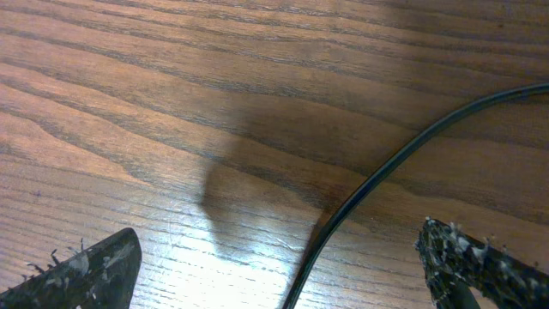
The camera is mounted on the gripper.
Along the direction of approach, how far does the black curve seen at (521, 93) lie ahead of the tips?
0.042 meters
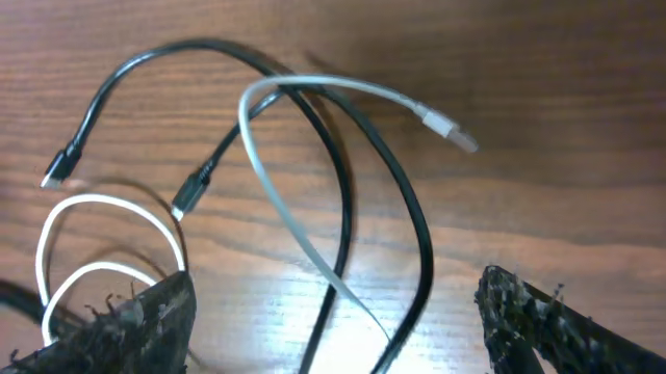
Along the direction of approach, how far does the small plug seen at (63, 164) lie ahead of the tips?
0.119 meters
